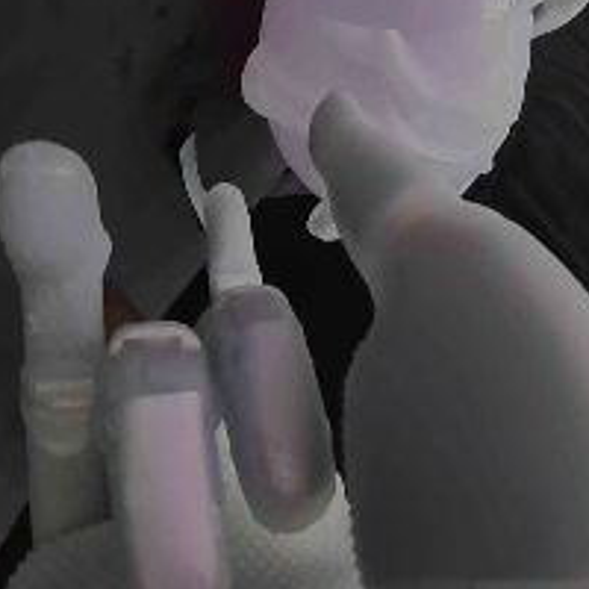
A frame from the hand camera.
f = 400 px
Q: What depth does the camera see pixel (1, 419) at? Measure in mm.
A: 220 mm
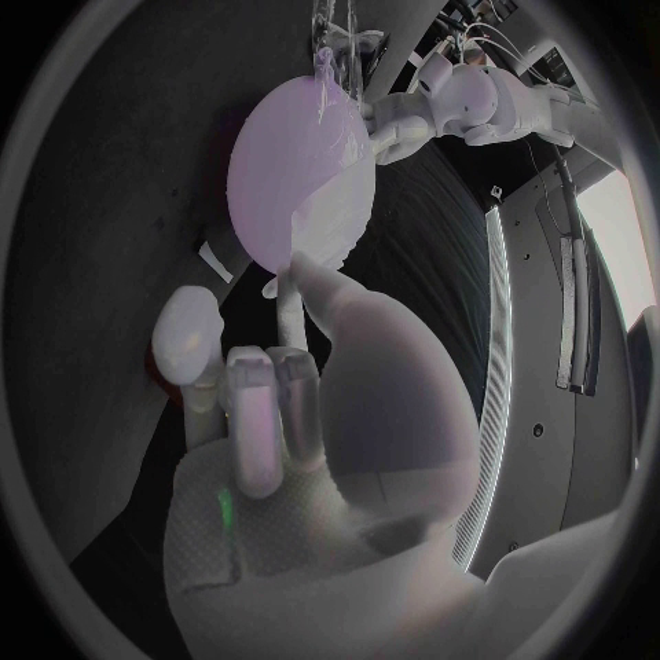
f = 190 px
Q: What depth does the camera see pixel (407, 217) at? Measure in mm.
A: 1048 mm
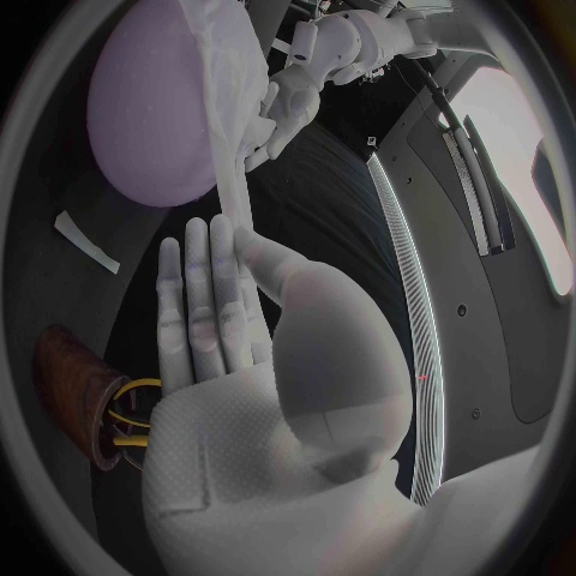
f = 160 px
Q: What depth does the camera see pixel (351, 115) at? Measure in mm.
A: 1655 mm
